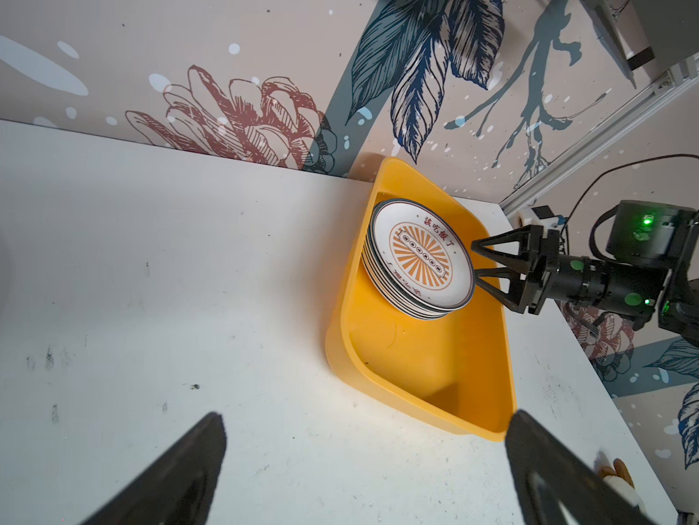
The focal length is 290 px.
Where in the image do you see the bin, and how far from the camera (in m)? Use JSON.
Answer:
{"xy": [469, 377], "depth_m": 0.406}

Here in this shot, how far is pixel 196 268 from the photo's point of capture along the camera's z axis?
0.31m

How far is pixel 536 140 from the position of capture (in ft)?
2.08

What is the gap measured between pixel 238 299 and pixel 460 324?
0.33m

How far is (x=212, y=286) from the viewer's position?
30.7 cm

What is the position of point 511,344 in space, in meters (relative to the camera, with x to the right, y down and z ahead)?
(0.297, 0.139, 0.525)

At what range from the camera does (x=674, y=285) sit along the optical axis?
0.952 feet

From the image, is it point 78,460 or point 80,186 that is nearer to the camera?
point 78,460

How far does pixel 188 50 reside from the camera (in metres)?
0.30

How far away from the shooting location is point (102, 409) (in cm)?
22.6

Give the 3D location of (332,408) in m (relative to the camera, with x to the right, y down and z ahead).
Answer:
(-0.016, 0.141, 0.309)

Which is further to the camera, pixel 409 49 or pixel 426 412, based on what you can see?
pixel 409 49

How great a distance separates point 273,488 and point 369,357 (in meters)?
0.15

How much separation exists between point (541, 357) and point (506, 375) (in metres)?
0.26

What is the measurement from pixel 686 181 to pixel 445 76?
1.842ft

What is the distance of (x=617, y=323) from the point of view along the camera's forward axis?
653 millimetres

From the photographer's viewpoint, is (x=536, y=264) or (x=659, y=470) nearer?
(x=536, y=264)

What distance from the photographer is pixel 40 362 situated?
222 mm
